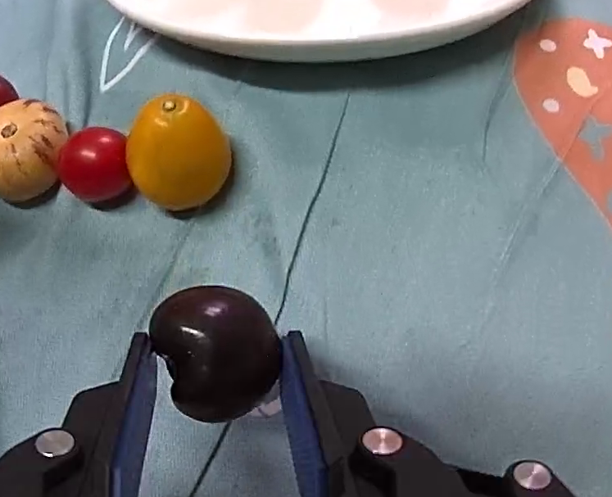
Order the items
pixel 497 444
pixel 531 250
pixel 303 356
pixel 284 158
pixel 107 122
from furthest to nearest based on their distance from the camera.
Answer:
pixel 107 122
pixel 284 158
pixel 531 250
pixel 497 444
pixel 303 356

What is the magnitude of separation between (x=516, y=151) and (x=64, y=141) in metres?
0.18

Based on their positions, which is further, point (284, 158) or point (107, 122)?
point (107, 122)

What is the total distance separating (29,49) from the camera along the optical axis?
24.0cm

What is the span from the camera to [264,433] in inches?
5.77

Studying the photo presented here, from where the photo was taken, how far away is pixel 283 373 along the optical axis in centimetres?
11.7

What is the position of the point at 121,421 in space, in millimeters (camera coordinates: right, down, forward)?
(-33, 32, 85)

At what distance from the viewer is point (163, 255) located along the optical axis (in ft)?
0.58

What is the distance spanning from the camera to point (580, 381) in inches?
5.59

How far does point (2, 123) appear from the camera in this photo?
0.18m

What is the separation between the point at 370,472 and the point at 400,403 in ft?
0.24

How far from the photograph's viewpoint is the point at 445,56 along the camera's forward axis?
0.654 feet

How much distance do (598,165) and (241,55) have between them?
150 millimetres

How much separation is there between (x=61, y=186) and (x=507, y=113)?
186 mm

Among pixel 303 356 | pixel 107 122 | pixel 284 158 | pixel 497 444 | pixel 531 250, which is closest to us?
pixel 303 356

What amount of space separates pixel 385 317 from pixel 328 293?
2.0cm

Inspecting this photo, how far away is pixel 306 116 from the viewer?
192 mm

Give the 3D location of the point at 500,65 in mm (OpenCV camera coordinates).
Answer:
(86, -76, 196)

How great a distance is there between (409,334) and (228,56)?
0.14m

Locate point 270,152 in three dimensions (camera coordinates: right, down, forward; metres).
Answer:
(-0.013, -0.036, 0.187)

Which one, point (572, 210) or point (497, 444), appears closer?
point (497, 444)

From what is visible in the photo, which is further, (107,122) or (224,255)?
(107,122)

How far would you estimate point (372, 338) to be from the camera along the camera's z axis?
0.16m
